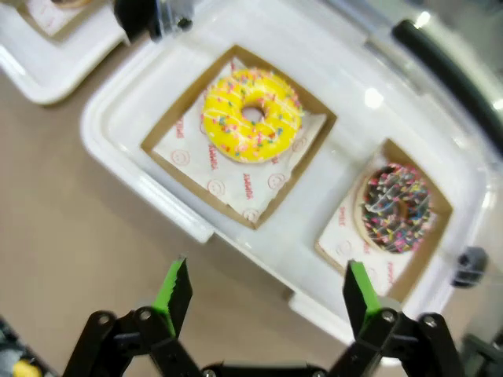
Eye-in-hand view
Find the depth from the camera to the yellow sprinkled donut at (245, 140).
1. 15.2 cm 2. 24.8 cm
2.
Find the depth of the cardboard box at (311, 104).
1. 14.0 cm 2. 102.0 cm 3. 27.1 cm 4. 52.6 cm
3.
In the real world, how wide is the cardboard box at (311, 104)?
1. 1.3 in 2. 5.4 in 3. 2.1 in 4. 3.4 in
2.
